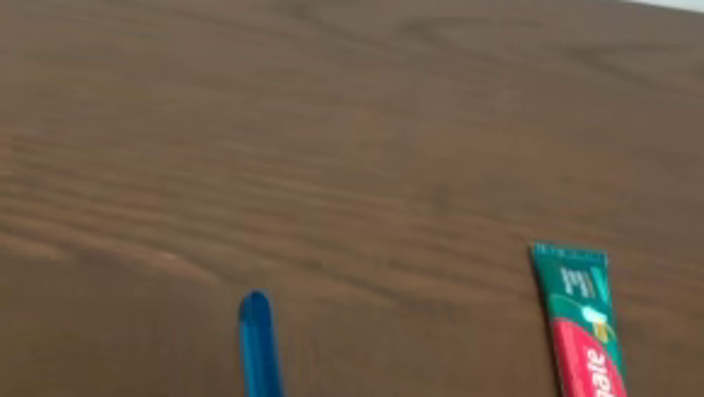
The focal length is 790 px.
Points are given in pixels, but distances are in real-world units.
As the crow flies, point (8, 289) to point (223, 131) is 13.7 centimetres.
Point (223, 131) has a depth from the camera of 39.9 centimetres.
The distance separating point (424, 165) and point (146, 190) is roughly 14.0 centimetres.
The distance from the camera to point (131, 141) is 38.3 centimetres.
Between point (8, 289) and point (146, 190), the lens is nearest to point (8, 289).
